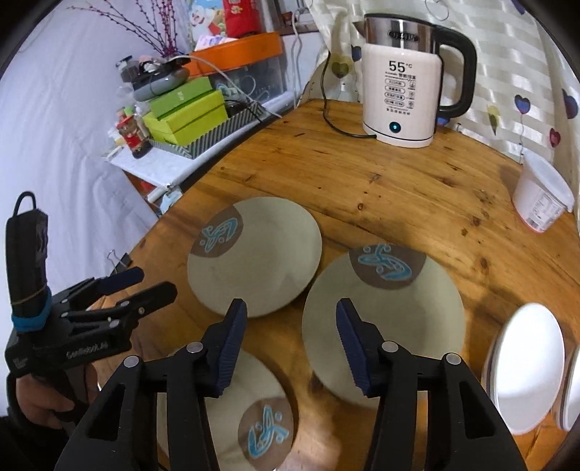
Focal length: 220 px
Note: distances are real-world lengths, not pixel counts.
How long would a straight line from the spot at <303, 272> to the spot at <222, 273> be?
Around 8.9cm.

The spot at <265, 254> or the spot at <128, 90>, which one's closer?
The spot at <265, 254>.

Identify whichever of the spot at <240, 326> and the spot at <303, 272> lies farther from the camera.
The spot at <303, 272>.

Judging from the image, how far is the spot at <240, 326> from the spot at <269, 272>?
Around 12.2cm.

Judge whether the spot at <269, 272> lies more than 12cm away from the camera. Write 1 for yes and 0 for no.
1

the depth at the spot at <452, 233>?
Around 21.8cm.

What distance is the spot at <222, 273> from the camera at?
Around 23.3cm.

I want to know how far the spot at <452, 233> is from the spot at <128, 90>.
Around 95.0cm.

